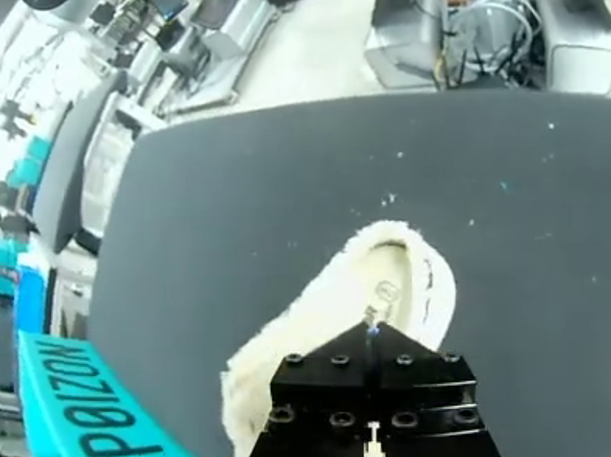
| farther target (the spot at pixel 364,108, the spot at pixel 468,215) | The spot at pixel 364,108. |
| range to the spot at pixel 140,296 | 418 millimeters. |
| shallower of the spot at pixel 327,104 and the spot at pixel 345,279 | The spot at pixel 345,279. |
